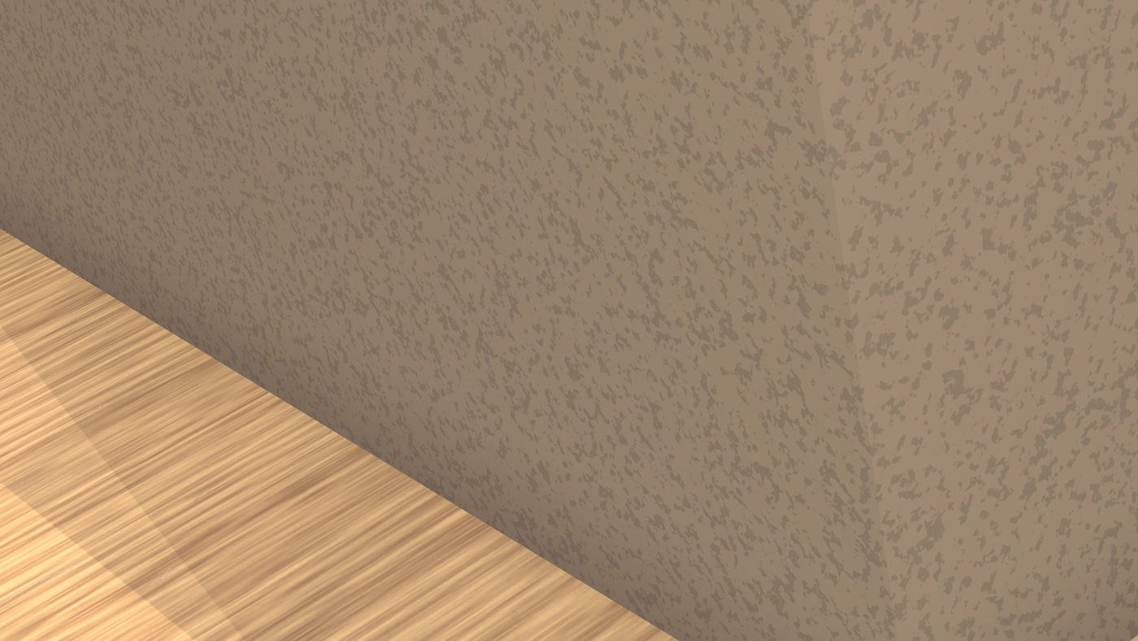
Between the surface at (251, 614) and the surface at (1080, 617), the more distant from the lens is the surface at (251, 614).
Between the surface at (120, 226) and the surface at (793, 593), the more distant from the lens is the surface at (120, 226).
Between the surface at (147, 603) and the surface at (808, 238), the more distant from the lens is the surface at (147, 603).
